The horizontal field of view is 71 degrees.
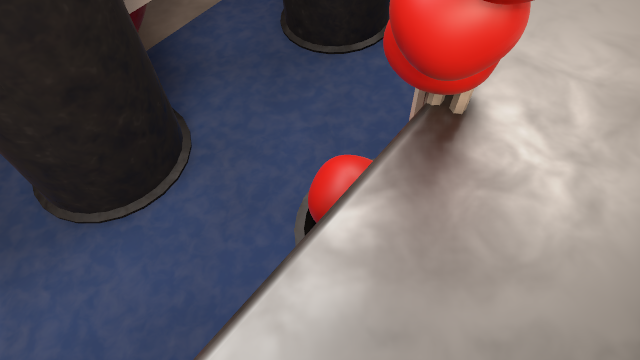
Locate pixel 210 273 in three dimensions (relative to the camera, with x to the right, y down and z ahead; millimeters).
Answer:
(-278, 238, 1146)

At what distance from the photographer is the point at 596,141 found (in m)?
0.411

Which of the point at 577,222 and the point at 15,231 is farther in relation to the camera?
the point at 15,231

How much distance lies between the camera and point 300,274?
0.353m

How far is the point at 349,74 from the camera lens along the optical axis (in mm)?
1547

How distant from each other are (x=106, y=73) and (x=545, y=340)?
3.232 feet

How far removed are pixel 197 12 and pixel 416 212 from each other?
67.92 inches

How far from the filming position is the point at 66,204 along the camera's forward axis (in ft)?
4.010

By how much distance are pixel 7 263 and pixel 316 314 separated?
47.31 inches

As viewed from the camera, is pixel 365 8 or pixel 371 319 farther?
pixel 365 8

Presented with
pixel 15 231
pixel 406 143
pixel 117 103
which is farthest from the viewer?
pixel 15 231

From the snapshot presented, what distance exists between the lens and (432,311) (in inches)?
12.98

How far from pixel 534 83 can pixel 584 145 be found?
0.086m

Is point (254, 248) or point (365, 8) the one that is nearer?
point (254, 248)

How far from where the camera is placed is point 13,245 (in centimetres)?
122.8

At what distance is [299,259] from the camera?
0.360 meters

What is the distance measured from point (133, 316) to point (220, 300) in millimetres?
212

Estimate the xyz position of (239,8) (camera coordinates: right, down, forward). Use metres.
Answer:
(-0.323, -0.689, 1.811)

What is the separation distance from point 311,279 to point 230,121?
116.7cm

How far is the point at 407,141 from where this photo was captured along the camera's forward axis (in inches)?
16.71

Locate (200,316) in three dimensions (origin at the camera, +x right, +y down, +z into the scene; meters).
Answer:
(-0.287, 0.328, 1.082)

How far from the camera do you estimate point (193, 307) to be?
1096 millimetres

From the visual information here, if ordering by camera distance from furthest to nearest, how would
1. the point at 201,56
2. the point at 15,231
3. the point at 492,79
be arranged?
the point at 201,56 → the point at 15,231 → the point at 492,79
